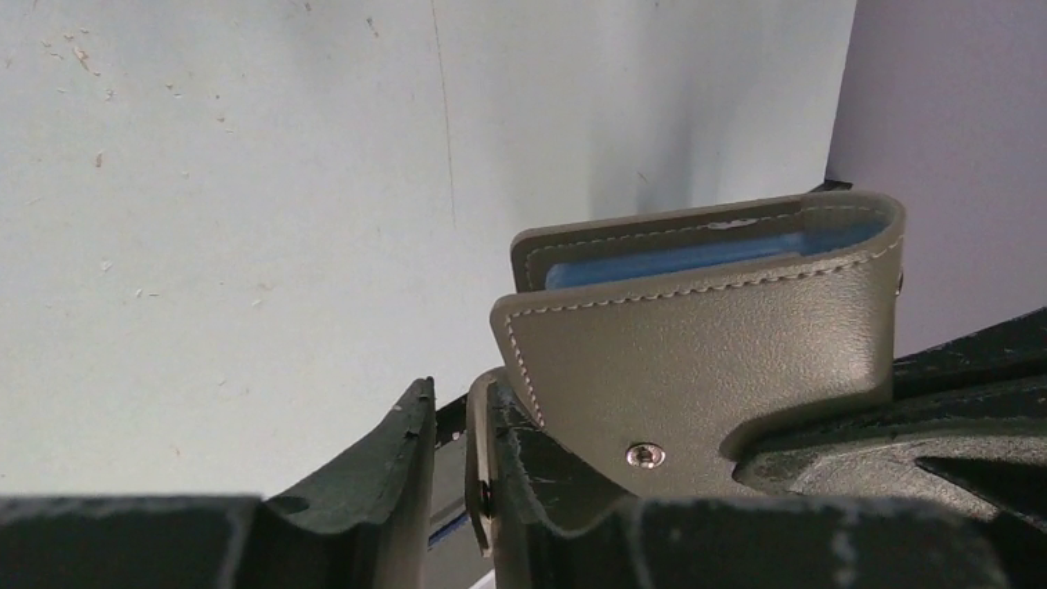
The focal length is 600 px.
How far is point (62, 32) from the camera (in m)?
0.17
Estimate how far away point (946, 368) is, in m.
0.13
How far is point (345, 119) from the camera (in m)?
0.23
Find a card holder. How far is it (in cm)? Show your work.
Pixel: (695, 321)
Edges: (508, 378), (892, 329)
Apparent size = sqrt((892 - 508)^2 + (378 - 329)^2) = 387 px
Real size ≈ 7.5 cm
Distance = focal length * real size / apparent size = 600 * 7.5 / 387 = 11.6 cm
